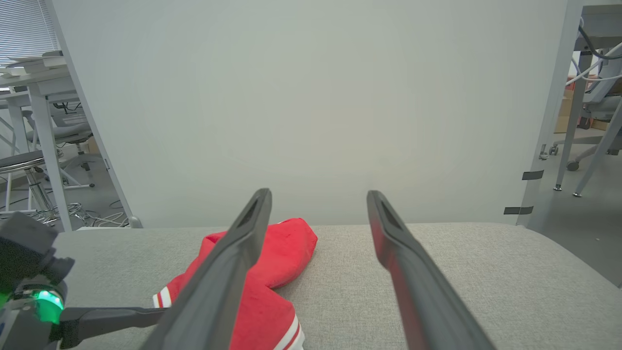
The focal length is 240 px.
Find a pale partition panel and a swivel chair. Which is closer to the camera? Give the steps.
Pale partition panel: pixel (311, 112), depth ≈ 57.0 cm
Swivel chair: pixel (73, 131), depth ≈ 203.0 cm
Comparison: 57.0 < 203.0
Answer: pale partition panel
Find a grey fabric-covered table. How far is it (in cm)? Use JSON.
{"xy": [462, 252], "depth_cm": 34.8}
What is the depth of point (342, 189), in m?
0.634
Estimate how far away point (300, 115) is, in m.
0.578
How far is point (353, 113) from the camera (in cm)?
55.4
